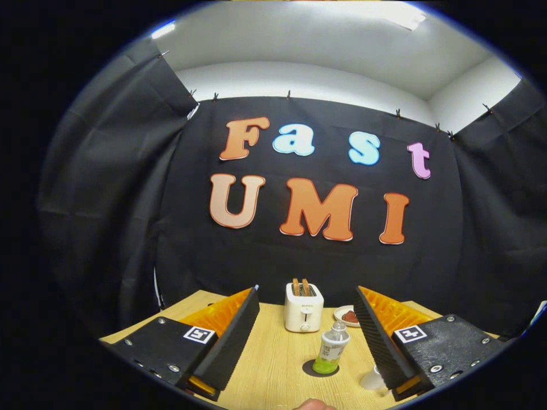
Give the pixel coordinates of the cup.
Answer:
(372, 380)

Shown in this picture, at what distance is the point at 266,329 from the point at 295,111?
1235 mm

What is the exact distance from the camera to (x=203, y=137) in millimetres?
1004

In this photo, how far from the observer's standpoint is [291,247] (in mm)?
801

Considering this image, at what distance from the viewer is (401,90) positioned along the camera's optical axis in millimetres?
1514

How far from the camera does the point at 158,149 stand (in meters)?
0.860

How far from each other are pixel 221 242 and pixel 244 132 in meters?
0.681

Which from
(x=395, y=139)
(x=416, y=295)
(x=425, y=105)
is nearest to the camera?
(x=416, y=295)

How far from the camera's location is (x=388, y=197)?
2.659 feet

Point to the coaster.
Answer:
[309, 368]

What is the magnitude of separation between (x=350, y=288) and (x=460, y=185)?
3.658 feet

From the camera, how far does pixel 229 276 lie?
82.5cm

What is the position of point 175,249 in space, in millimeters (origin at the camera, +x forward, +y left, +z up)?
(851, 521, -249)

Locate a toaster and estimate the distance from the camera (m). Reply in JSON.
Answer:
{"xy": [303, 307], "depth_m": 0.481}

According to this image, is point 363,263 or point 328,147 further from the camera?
point 328,147

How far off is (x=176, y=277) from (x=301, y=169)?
0.896m

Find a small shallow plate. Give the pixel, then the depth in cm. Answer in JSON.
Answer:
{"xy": [344, 315], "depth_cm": 55.8}

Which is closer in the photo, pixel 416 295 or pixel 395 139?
pixel 416 295

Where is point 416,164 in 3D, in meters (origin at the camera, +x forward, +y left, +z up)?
(0.847, -0.828, 0.296)

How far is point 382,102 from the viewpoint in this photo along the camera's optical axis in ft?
4.743

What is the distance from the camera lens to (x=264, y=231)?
833 mm
